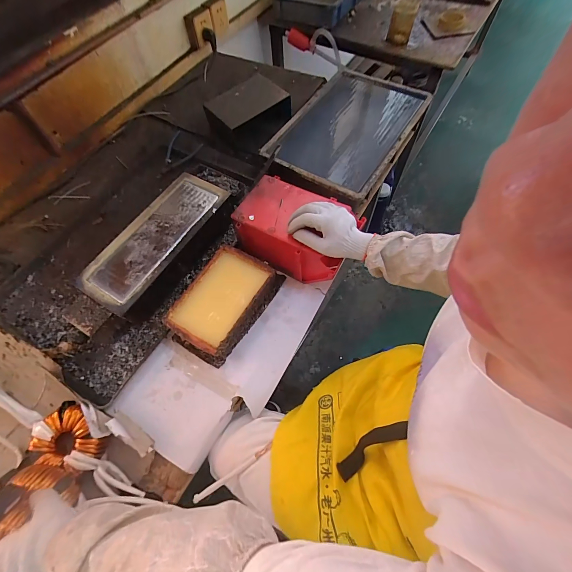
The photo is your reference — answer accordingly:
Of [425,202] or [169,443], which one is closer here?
[169,443]

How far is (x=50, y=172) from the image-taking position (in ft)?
2.817

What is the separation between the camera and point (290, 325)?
0.600 meters

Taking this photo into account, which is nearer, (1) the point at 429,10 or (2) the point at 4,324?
(2) the point at 4,324

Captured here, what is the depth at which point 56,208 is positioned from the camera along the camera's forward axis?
79.6 cm

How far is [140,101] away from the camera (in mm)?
1005

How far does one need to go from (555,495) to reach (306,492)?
39.4 centimetres

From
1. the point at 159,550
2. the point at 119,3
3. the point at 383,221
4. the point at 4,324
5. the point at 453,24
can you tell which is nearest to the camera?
the point at 159,550

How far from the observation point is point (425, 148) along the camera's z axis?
6.392 ft

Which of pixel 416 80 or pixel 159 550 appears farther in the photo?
pixel 416 80

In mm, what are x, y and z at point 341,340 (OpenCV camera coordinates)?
(268, 262, 1401)

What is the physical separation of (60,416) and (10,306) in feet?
1.049

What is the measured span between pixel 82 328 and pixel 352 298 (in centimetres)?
118.0

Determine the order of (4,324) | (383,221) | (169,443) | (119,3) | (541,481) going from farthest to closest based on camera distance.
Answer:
(383,221), (119,3), (4,324), (169,443), (541,481)

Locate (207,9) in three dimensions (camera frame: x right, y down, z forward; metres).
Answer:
(-0.302, -1.061, 1.121)

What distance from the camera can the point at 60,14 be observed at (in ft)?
2.474

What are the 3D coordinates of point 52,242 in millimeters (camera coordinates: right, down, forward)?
(-593, -110, 742)

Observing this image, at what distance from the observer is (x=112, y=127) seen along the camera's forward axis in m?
0.934

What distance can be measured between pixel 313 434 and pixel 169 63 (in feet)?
4.222

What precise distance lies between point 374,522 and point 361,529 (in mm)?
22

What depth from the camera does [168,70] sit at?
106.1cm

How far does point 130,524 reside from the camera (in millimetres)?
330

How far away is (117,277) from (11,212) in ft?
1.723
